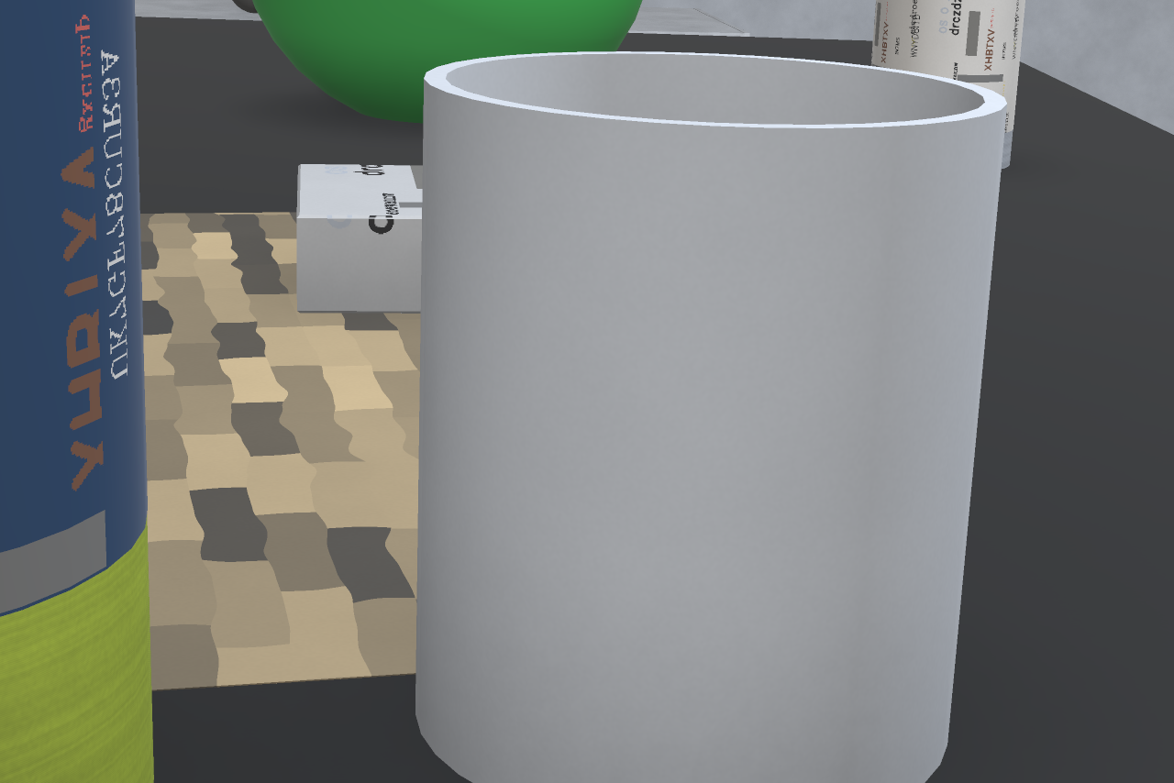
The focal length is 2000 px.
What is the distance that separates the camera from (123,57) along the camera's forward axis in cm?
24.0

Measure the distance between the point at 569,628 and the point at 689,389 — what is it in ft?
0.123

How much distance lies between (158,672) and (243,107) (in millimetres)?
635

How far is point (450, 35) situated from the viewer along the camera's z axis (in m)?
0.835

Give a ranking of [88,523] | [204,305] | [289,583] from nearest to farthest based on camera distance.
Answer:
1. [88,523]
2. [289,583]
3. [204,305]

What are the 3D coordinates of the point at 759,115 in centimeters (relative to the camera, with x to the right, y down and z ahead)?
(2.8, -4.4, 31.9)

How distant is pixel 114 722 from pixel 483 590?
0.052 meters

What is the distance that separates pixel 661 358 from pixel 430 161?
46 millimetres

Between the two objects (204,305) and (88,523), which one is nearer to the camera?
(88,523)

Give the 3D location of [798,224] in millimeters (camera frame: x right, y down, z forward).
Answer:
(26, -21, 247)

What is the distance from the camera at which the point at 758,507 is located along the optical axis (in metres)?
0.256

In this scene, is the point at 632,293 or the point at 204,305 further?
the point at 204,305

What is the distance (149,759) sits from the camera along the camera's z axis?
270 millimetres

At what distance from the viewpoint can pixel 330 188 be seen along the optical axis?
57.5 centimetres

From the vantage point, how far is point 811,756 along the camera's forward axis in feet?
0.882

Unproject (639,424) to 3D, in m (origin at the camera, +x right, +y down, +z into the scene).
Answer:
(0.007, 0.004, 0.254)

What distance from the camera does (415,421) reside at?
0.450 m

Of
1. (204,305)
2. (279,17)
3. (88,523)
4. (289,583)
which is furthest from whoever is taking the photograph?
(279,17)

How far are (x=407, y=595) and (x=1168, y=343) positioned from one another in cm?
27.9

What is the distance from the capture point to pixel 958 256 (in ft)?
0.861

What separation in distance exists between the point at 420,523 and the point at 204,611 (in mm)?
65

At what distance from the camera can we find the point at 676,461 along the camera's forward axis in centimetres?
25.5

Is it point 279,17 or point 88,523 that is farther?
point 279,17
